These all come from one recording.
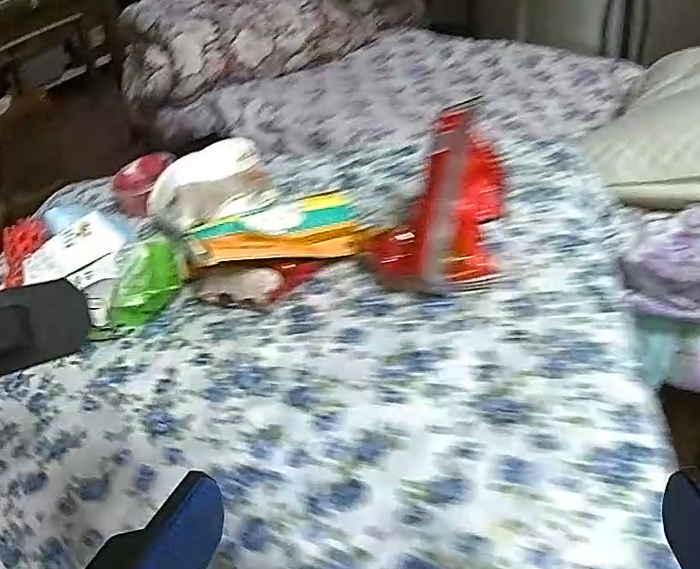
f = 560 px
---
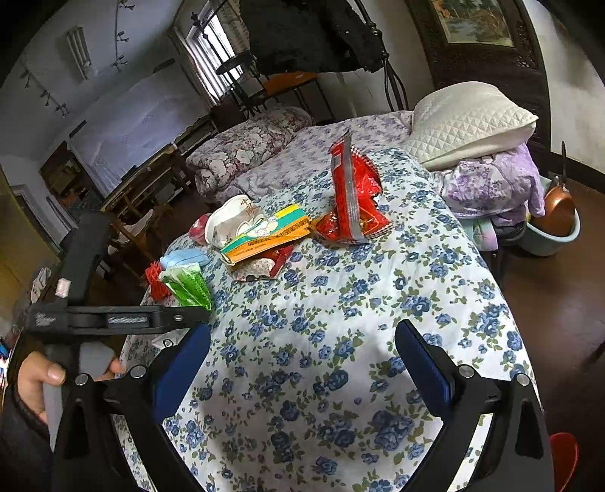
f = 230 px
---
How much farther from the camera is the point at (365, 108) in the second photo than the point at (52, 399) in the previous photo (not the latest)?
38.1 inches
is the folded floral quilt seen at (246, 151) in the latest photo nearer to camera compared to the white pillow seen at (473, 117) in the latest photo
no
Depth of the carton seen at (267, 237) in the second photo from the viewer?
9.5 inches
